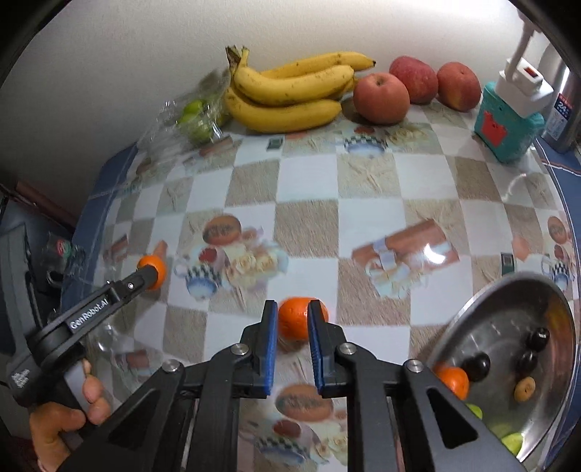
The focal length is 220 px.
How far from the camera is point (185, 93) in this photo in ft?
1.100

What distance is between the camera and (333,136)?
24.6cm

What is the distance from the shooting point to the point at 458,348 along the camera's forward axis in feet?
0.455

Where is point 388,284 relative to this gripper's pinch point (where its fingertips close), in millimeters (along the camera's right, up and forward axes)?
(86, 6, 50)

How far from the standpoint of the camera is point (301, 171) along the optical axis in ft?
0.787

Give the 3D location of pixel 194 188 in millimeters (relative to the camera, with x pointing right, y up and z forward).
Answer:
(-133, 86, 285)

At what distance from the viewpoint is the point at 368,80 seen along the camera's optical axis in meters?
0.197

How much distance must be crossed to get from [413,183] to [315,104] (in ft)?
0.495

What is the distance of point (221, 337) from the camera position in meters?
0.207

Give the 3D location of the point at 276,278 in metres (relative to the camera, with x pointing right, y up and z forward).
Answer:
(-0.012, -0.027, 0.211)

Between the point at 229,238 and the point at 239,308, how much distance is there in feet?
0.255

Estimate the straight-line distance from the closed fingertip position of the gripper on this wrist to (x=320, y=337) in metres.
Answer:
0.048

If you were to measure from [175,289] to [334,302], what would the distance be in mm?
186

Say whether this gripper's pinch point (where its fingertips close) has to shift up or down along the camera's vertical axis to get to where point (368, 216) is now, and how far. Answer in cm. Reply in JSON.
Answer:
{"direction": "up", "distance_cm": 6.9}

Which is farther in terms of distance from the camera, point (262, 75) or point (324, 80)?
point (262, 75)

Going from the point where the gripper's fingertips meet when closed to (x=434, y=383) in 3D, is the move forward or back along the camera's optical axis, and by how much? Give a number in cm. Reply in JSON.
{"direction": "back", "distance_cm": 8.0}

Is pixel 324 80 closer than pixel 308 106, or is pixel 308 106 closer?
pixel 324 80

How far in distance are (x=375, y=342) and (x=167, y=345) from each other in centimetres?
22.9

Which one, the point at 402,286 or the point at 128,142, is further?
the point at 128,142

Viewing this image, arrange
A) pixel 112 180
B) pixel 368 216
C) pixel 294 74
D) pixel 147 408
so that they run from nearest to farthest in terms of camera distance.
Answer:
pixel 147 408, pixel 368 216, pixel 294 74, pixel 112 180

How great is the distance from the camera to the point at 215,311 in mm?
219

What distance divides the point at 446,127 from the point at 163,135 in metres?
0.426

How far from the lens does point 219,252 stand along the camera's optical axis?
9.43 inches

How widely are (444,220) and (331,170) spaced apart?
13.1cm

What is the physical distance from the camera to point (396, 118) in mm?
213

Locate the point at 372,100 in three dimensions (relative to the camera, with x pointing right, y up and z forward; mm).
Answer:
(96, 172, 202)

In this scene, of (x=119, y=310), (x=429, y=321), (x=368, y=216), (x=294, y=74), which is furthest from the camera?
(x=119, y=310)
